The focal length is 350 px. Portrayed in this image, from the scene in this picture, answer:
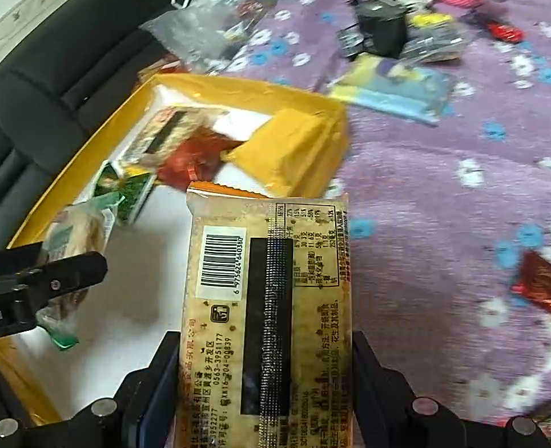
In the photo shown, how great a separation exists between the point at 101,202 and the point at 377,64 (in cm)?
28.7

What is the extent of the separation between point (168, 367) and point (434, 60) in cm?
35.6

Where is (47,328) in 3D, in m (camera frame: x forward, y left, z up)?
(0.175, 0.139, -0.062)

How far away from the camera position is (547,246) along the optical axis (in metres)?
0.19

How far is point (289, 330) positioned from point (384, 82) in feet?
0.92

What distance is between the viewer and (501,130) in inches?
9.78

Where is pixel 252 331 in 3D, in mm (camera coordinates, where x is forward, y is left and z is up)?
(106, 7, -33)

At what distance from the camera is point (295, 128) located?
10.34 inches

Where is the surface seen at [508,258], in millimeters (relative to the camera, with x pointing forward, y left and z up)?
(195, -154, -20)

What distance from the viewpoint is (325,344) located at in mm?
104

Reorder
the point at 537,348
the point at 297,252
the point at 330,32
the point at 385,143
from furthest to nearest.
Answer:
the point at 330,32
the point at 385,143
the point at 537,348
the point at 297,252

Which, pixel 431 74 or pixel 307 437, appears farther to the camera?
pixel 431 74

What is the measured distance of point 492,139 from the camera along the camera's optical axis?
0.809 feet

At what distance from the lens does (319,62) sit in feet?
1.16

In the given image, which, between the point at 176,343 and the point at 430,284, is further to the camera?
the point at 430,284

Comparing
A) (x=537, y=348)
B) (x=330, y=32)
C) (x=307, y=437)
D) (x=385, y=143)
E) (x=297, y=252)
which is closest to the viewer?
(x=307, y=437)

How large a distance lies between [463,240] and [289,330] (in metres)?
0.16

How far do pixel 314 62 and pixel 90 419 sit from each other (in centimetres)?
38.1

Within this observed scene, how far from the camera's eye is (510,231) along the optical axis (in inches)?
8.01

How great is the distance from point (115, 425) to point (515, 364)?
0.20m

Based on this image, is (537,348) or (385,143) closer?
(537,348)

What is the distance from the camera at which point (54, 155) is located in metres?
0.88

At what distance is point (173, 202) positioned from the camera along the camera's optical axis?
0.965ft
